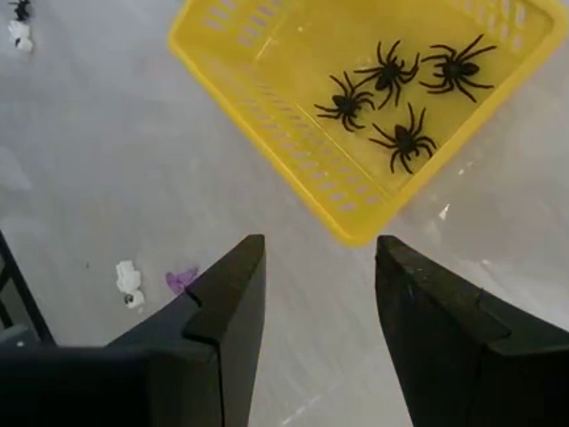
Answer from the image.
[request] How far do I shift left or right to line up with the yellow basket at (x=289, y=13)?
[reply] Best guess: 11 mm to the left.
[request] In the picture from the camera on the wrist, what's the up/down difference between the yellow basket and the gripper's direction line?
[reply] Moving 63 mm up aligns it.
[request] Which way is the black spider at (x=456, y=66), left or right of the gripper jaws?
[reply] Right, that's it.
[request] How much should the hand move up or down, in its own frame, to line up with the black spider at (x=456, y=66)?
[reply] Shift 39 mm up.
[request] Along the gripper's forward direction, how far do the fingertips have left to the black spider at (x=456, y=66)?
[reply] Estimated 111 mm.
